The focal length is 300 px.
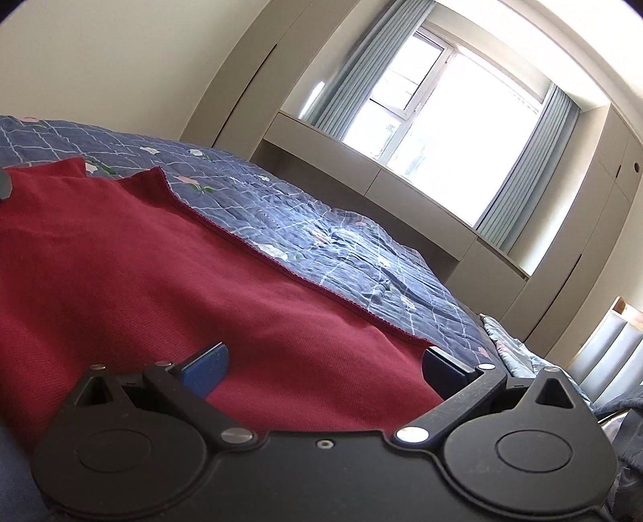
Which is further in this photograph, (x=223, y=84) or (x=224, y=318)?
(x=223, y=84)

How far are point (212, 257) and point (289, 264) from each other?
12.6cm

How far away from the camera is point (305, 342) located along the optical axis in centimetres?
17.7

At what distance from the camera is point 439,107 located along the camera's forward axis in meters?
2.009

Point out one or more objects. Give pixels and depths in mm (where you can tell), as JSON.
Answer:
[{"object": "red cloth", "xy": [161, 277], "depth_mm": 167}, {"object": "bright window", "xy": [434, 133]}]

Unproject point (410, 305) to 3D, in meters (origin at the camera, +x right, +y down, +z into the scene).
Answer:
(0.154, 0.053, 0.529)

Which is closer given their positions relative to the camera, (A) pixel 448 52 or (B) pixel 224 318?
(B) pixel 224 318

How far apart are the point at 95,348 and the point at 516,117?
2790 mm

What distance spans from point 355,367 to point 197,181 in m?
0.467

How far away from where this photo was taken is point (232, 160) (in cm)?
95.6

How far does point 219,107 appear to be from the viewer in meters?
1.613

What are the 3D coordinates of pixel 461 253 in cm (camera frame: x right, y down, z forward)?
(79.2, -13.1, 163.8)

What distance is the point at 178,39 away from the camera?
3.502 feet

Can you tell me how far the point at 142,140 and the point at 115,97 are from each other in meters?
0.931

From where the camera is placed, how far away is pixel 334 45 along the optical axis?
1.551 meters

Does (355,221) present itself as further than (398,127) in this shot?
No

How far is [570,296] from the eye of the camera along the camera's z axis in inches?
61.61

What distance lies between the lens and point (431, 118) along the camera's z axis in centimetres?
204.2
